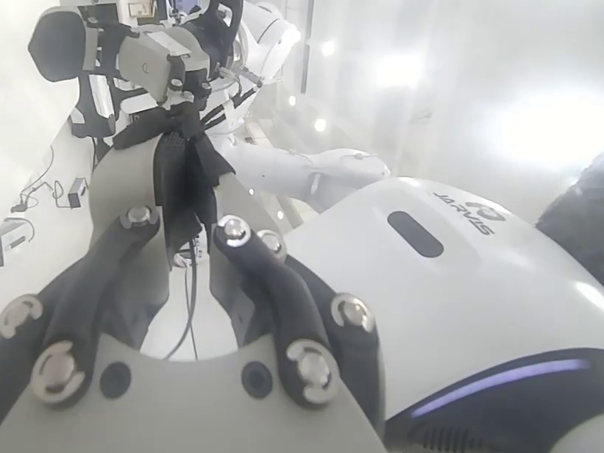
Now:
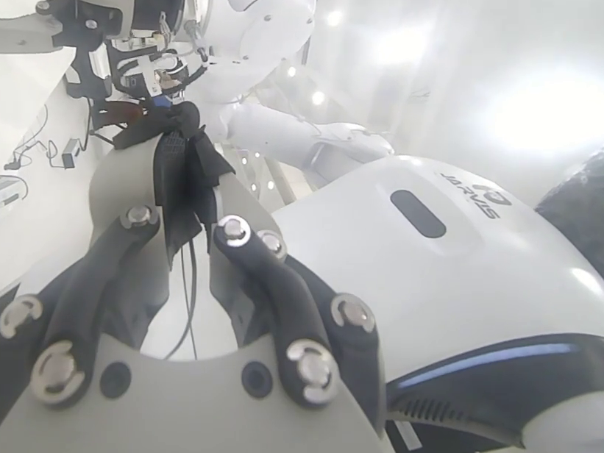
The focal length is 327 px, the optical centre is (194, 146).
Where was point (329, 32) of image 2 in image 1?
[326, 61]
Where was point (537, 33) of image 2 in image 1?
[529, 50]
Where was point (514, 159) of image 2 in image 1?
[526, 176]
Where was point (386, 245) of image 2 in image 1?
[387, 267]
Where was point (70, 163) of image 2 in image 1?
[76, 203]
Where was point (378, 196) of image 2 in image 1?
[375, 218]
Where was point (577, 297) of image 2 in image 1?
[580, 310]
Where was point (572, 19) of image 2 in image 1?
[562, 35]
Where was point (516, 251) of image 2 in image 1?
[513, 267]
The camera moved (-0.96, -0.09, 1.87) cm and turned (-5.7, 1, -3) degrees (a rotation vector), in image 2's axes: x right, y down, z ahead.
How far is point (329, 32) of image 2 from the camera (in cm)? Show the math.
Match in image 1: (326, 61)
Lens distortion: small
With the camera's turn undone = (326, 61) rotated by (5.7, -1, 3) degrees = (329, 33)
Disparity in y = 33 - 32 = 1 px, too small to triangulate
Estimated depth ≈ 520.2 cm
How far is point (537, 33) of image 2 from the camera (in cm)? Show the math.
Match in image 1: (529, 50)
Lens distortion: small
With the camera's turn undone = (529, 50) rotated by (5.7, -1, 3) degrees = (533, 34)
Disparity in x = 533 - 537 = -4 px, too small to triangulate
Estimated depth ≈ 290.1 cm
